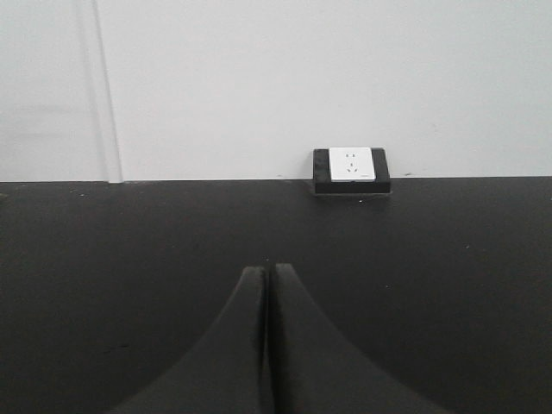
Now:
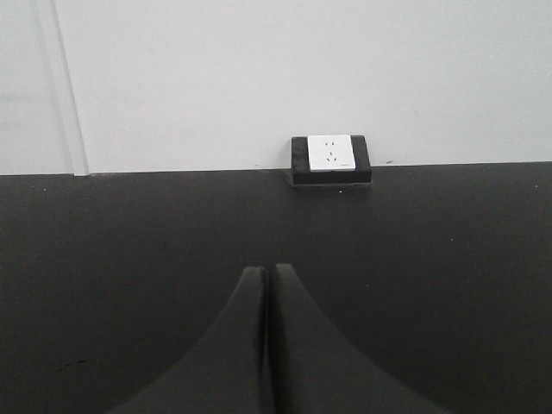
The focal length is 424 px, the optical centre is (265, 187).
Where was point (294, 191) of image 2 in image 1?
[316, 200]
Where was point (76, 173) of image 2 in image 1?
[111, 181]
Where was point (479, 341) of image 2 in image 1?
[491, 338]
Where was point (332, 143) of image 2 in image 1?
[353, 155]
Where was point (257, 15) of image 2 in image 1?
[283, 35]
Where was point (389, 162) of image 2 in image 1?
[408, 174]
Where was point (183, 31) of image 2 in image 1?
[213, 49]
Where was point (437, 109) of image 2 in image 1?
[455, 123]
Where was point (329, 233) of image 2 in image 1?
[349, 239]
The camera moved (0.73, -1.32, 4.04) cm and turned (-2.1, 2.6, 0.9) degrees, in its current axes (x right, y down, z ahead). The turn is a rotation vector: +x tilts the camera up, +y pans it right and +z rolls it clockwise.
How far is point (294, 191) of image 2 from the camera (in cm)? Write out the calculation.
Match in image 1: (316, 200)
Lens distortion: small
Corrected for the turn = (316, 200) rotated by (2.1, -2.6, -0.9) degrees = (297, 184)
Parallax in y = 184 - 191 = -7 px, too small to triangulate
Estimated depth ≈ 76.9 cm
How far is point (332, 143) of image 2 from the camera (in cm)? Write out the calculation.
Match in image 1: (353, 155)
Lens distortion: small
Corrected for the turn = (353, 155) rotated by (2.1, -2.6, -0.9) degrees = (333, 138)
Parallax in y = 138 - 143 = -5 px, too small to triangulate
Estimated depth ≈ 82.6 cm
